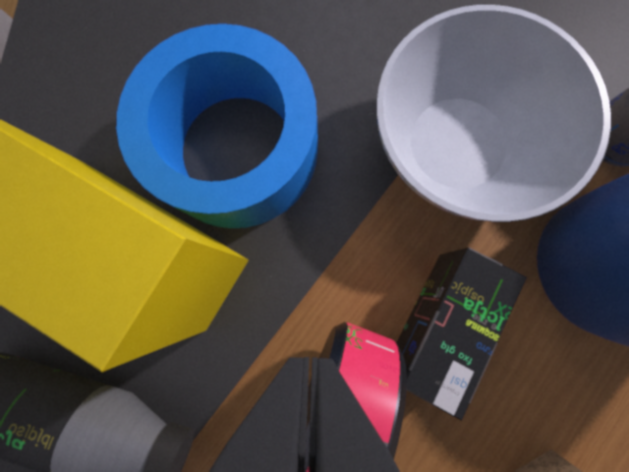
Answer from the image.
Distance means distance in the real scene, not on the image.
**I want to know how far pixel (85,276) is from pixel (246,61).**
145 mm

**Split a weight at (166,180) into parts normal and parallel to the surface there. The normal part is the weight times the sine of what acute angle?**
90 degrees

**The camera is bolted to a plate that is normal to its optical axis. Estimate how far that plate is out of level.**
8 degrees

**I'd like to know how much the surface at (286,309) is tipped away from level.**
0 degrees

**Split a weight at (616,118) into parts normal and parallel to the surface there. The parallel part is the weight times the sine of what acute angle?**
88 degrees

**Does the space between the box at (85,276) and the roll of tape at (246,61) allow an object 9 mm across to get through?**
no

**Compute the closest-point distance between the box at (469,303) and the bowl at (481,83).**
15 mm

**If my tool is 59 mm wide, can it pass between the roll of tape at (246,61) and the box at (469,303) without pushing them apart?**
yes

